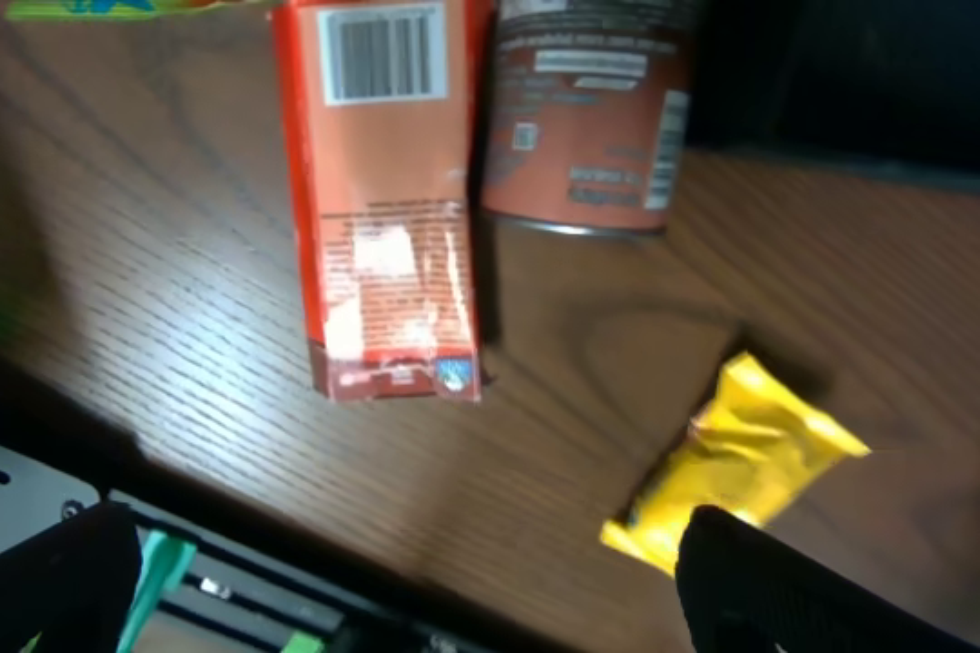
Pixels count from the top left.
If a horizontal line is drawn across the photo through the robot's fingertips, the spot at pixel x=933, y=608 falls below it.
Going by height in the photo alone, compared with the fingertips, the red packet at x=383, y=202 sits higher.
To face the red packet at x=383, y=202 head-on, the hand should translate 6 mm left and 23 mm up.
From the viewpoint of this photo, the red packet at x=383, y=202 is 199 mm away.
